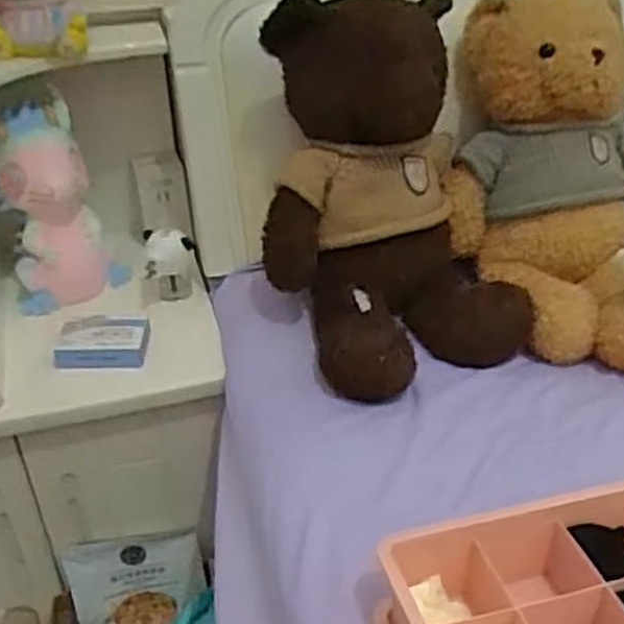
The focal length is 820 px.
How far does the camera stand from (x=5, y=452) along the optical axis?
0.92 metres

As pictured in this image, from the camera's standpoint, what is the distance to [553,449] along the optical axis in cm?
78.0

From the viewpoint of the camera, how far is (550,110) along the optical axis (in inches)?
36.75

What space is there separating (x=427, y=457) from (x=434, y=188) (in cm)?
31.6

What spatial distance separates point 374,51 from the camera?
893mm

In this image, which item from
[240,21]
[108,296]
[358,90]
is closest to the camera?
[358,90]

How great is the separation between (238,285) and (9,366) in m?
0.29

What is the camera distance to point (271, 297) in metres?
0.94

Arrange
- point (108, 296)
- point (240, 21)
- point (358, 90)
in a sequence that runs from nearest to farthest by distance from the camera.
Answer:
point (358, 90)
point (240, 21)
point (108, 296)

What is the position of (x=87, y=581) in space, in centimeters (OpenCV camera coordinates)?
(-29.0, 34.7, 102.6)

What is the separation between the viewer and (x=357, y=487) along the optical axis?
2.450 ft

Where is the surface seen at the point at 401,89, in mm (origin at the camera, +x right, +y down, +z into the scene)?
(94, -229, 896)

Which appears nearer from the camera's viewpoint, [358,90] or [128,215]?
[358,90]

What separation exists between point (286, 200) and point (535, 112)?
0.30 meters

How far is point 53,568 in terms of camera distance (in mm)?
1012

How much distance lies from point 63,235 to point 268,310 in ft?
0.95

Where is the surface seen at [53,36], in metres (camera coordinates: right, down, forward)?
(-0.280, -0.295, 0.947)

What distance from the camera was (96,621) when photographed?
1.04 m

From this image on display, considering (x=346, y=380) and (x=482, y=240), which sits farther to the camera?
(x=482, y=240)

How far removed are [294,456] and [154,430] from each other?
24.9 cm

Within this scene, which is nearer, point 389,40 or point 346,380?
point 346,380

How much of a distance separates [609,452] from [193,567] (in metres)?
0.57

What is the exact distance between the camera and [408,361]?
798 millimetres
